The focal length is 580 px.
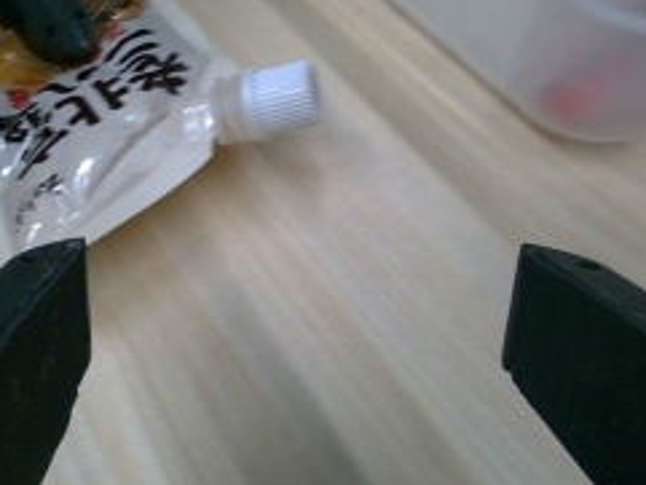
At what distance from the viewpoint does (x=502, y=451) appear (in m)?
0.136

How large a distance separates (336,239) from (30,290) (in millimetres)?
98

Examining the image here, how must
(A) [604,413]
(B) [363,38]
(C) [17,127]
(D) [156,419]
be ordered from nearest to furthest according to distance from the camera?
(A) [604,413]
(D) [156,419]
(C) [17,127]
(B) [363,38]

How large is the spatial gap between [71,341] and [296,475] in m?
0.072

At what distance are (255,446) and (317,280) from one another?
0.044m

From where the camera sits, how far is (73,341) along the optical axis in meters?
0.083

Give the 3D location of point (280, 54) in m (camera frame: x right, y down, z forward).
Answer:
(-0.015, -0.062, 0.190)

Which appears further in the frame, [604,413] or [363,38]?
[363,38]

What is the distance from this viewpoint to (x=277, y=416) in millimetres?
139

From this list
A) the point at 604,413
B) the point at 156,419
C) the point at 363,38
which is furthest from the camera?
the point at 363,38

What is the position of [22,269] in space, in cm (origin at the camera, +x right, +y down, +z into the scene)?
(-4.2, 0.4, 7.7)

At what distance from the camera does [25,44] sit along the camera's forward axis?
0.173 meters

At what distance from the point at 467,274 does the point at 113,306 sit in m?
0.093

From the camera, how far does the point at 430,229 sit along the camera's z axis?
0.161 meters

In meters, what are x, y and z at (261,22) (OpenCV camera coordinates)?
(-0.022, -0.075, 0.197)

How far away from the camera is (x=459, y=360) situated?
0.477 feet

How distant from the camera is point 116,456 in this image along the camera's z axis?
134 millimetres

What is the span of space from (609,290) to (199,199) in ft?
0.369

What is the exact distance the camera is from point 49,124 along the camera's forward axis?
156 millimetres

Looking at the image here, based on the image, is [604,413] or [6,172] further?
[6,172]

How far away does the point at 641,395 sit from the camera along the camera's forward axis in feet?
0.245

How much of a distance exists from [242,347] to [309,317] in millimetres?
19

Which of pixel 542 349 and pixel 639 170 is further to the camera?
pixel 639 170
